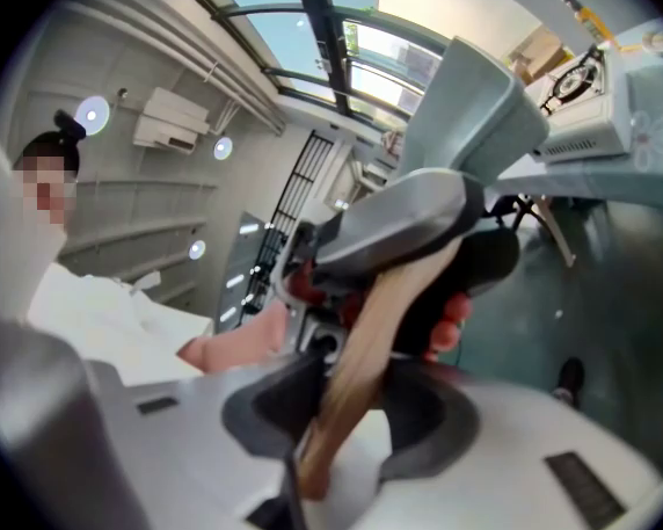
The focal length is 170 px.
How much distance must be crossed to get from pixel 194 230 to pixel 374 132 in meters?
6.635

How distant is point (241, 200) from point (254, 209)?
60.6 cm

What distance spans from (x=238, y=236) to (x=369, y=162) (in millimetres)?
5085

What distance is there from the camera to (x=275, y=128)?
4489 millimetres

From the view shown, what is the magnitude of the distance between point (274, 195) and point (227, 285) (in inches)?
158.97

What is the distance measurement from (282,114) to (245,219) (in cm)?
354.1

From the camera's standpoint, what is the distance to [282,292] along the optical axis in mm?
141

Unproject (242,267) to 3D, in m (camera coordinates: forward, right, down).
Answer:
(6.308, -3.341, 0.076)

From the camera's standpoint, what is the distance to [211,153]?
4.570 meters

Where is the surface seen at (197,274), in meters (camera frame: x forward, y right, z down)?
(6.521, -5.644, 0.356)

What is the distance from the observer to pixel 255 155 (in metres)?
5.066

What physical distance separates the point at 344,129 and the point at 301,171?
1903 millimetres

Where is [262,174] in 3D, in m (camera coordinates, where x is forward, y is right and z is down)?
(5.204, -2.263, -2.910)

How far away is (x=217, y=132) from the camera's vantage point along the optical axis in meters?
3.361

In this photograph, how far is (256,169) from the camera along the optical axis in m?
5.190

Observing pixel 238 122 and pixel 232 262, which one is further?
pixel 232 262

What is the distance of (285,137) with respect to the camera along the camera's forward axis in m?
4.778

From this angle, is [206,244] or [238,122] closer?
[238,122]

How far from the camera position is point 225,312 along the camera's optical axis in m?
6.951

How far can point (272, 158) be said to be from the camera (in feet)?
16.442
